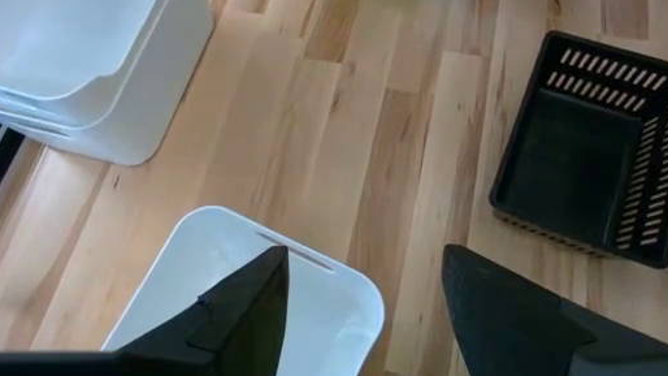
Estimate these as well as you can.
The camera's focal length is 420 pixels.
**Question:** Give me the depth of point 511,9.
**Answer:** Approx. 39.6 cm

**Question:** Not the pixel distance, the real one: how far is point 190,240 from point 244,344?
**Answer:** Approx. 22.6 cm

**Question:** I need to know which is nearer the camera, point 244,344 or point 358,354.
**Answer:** Point 244,344

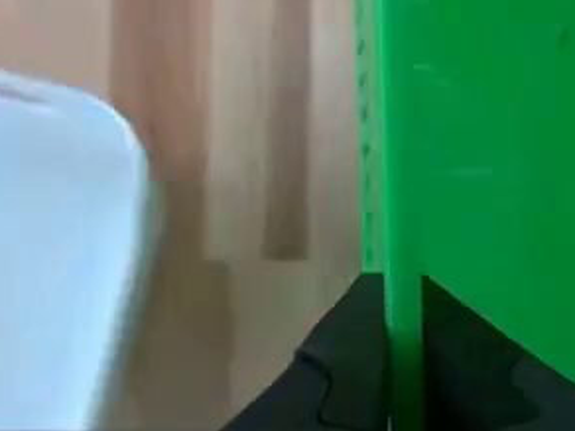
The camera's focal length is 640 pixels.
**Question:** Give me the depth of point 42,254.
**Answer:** Approx. 27.5 cm

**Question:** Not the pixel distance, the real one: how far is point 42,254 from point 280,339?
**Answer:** Approx. 10.6 cm

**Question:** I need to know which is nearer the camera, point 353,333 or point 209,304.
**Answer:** Point 353,333

